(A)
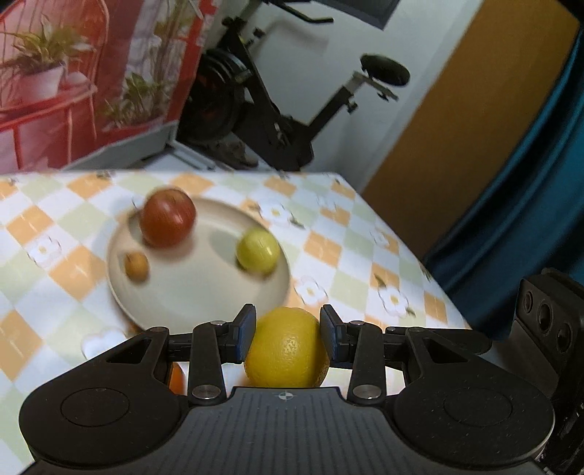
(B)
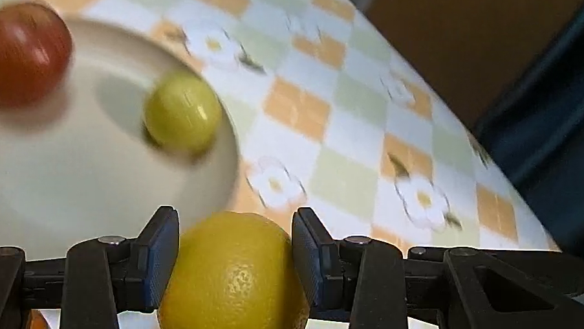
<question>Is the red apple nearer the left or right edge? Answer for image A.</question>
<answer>left</answer>
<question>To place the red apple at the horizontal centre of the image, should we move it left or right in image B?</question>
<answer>right</answer>
